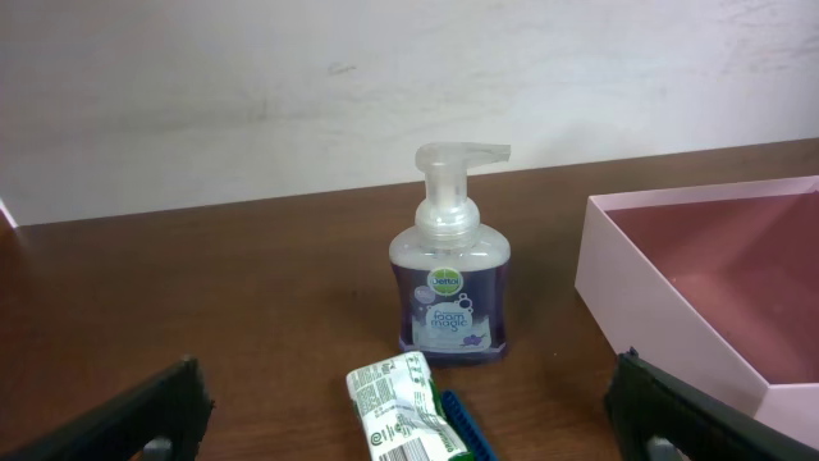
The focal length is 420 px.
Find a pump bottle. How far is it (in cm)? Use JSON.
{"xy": [451, 250], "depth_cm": 26.3}
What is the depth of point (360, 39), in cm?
53.2
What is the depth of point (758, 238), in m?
0.358
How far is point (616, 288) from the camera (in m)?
0.297
